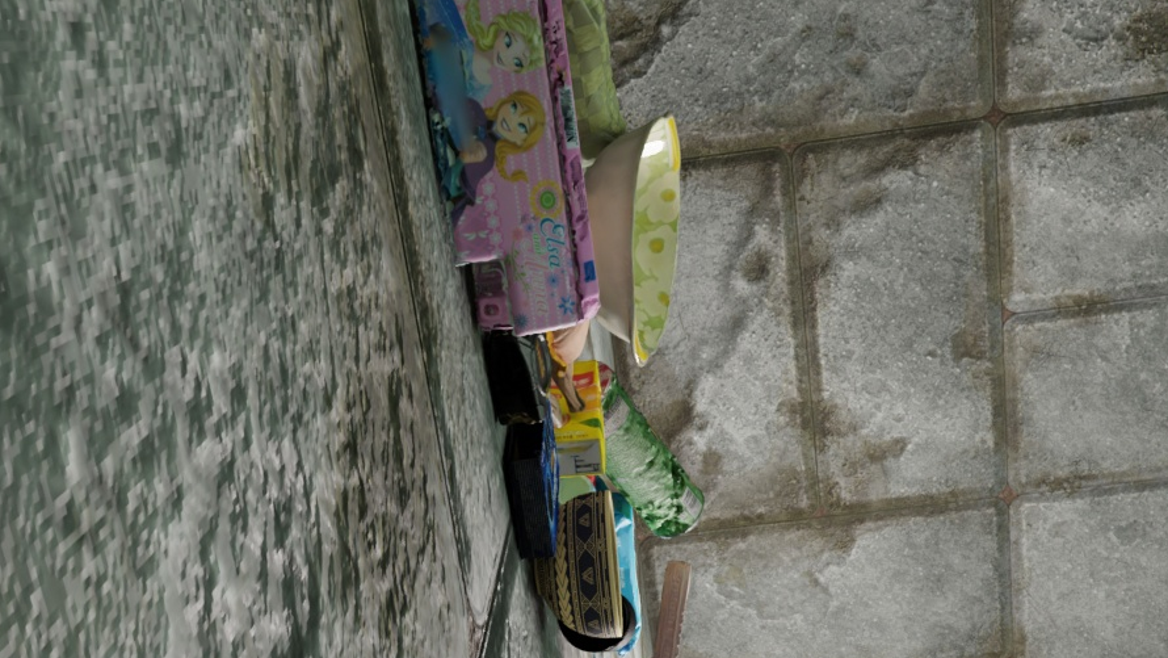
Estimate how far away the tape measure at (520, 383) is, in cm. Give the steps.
Edges: (508, 331), (508, 425)
Actual span across the line of sight ≈ 6.5 cm
Span in pixels = 425 - 331 = 94 px
Focal length ≈ 1200 px
Distance from the camera = focal length × actual span / span in pixels = 1200 × 6.5 / 94 = 83.0 cm
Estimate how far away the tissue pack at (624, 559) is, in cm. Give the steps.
Edges: (620, 493), (629, 653)
Actual span across the line of sight ≈ 18.1 cm
Span in pixels = √((629 - 620)² + (653 - 493)²) = 160 px
Distance from the camera = focal length × actual span / span in pixels = 1200 × 18.1 / 160 = 135.8 cm
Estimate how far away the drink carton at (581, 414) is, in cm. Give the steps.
Edges: (575, 362), (581, 474)
Actual span across the line of sight ≈ 10.1 cm
Span in pixels = √((581 - 575)² + (474 - 362)²) = 112 px
Distance from the camera = focal length × actual span / span in pixels = 1200 × 10.1 / 112 = 108.2 cm
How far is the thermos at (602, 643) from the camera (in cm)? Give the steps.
Edges: (566, 640), (636, 616)
Actual span across the line of sight ≈ 7.1 cm
Span in pixels = √((636 - 566)² + (640 - 616)²) = 74 px
Distance from the camera = focal length × actual span / span in pixels = 1200 × 7.1 / 74 = 115.1 cm
